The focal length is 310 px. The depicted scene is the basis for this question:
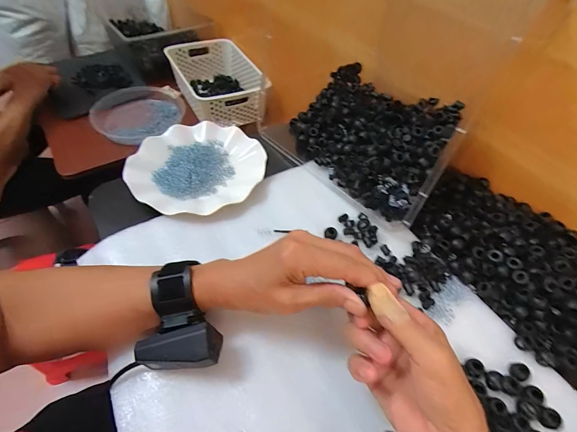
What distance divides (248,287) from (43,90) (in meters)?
1.01

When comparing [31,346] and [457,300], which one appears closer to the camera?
[31,346]

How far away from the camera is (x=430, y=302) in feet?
1.11

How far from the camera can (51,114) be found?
871 mm

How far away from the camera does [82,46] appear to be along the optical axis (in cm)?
151.6

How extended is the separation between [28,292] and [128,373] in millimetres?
119

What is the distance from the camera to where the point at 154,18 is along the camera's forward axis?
133.0 centimetres

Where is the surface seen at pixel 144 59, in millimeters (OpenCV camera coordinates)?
(-443, -482, 939)

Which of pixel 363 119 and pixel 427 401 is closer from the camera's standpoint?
pixel 427 401

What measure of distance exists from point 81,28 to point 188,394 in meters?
1.87

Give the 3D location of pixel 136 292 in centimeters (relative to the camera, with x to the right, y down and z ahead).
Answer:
(-14.0, 7.1, 28.1)

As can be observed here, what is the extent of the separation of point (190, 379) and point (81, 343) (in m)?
0.11

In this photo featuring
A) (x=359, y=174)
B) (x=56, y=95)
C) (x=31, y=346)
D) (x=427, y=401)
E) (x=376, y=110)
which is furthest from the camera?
(x=56, y=95)

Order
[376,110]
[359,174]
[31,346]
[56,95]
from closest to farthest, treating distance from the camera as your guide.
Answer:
[31,346]
[359,174]
[376,110]
[56,95]

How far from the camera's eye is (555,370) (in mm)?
307

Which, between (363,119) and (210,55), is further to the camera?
(210,55)

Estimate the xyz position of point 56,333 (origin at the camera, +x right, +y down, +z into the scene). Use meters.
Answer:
(-0.212, 0.108, 0.279)

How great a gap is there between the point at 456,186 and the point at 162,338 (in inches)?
17.06

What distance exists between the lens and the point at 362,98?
504mm

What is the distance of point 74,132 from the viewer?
0.83 meters

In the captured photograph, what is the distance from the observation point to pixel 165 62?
3.125ft

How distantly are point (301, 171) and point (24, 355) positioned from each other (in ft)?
1.22

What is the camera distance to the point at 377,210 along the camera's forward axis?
1.333ft
